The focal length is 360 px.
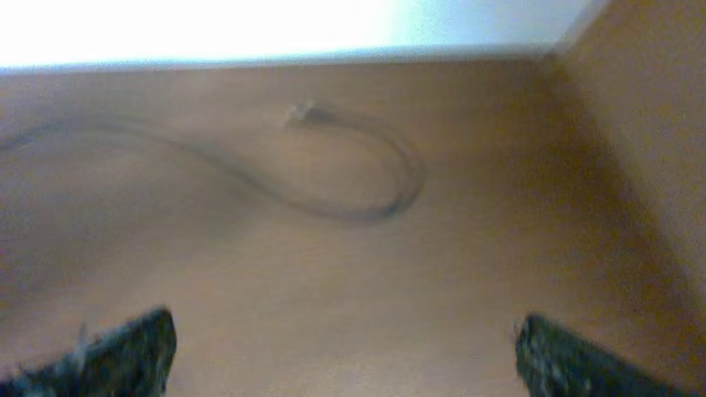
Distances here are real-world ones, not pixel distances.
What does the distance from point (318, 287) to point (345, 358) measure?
0.058 m

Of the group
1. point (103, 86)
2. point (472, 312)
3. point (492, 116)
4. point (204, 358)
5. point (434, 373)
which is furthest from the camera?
point (492, 116)

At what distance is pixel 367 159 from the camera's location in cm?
35.7

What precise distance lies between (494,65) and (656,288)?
0.996 ft

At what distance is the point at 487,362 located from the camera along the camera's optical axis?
284mm

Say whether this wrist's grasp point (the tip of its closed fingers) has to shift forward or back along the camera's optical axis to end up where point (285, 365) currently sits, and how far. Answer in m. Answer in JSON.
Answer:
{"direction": "forward", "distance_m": 0.165}

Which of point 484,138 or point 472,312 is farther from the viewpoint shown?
point 484,138

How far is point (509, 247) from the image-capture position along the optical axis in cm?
33.7

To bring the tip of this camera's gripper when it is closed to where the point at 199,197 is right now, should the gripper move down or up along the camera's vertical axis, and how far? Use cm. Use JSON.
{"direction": "up", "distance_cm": 3.5}

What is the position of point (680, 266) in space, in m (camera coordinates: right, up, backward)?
(0.325, -0.067, -0.349)

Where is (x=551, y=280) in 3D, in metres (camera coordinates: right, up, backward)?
(0.185, -0.076, -0.328)

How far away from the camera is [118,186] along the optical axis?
0.301 m

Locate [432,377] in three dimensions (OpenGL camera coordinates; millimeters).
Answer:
(63, -138, -273)

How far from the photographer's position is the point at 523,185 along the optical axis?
0.374m

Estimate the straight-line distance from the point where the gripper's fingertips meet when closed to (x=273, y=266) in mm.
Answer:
208

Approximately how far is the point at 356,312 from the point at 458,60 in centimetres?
33.9

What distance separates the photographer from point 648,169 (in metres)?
0.366

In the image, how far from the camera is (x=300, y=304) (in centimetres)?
28.2

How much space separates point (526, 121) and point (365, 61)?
0.203 meters

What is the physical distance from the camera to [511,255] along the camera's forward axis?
333mm

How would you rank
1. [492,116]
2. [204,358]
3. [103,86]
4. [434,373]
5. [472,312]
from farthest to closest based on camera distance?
[492,116] > [103,86] > [472,312] > [434,373] > [204,358]

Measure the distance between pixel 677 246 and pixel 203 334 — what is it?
44.2cm

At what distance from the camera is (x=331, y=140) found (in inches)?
14.18

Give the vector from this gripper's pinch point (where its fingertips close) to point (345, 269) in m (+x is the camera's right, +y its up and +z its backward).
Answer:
(-0.003, -0.025, -0.206)

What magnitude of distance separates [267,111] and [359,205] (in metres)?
0.136

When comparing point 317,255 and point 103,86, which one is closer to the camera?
point 317,255
